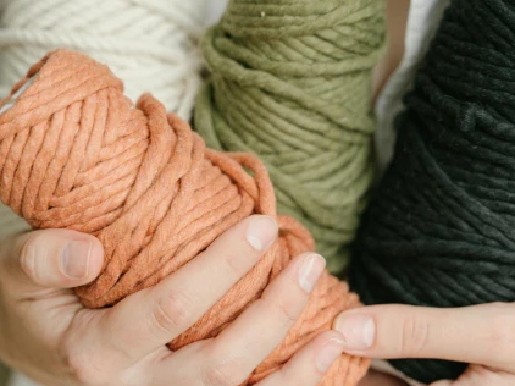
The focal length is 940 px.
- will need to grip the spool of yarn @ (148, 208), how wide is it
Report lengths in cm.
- 7.4 centimeters
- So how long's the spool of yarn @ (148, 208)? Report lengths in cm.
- 17.1 centimeters
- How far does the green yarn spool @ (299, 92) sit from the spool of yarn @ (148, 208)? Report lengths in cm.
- 8.9 centimeters
